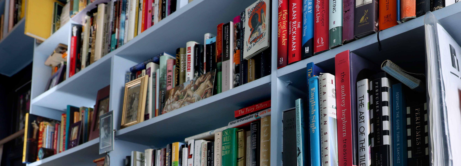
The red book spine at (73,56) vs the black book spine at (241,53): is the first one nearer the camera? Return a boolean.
false
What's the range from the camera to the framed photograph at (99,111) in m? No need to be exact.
2.9 metres
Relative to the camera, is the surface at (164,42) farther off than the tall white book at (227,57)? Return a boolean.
true
